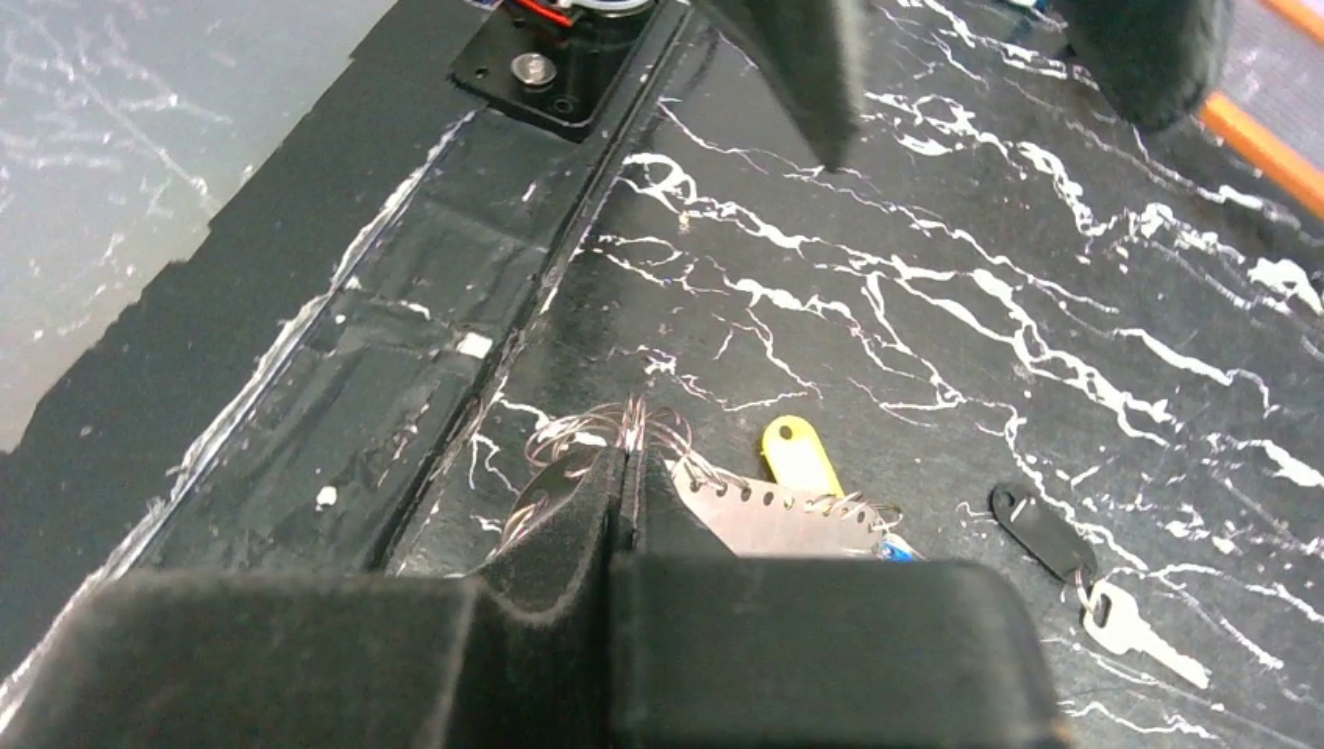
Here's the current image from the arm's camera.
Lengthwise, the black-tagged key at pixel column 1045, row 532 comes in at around 5.1cm.
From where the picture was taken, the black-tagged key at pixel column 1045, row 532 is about 26.9cm away.
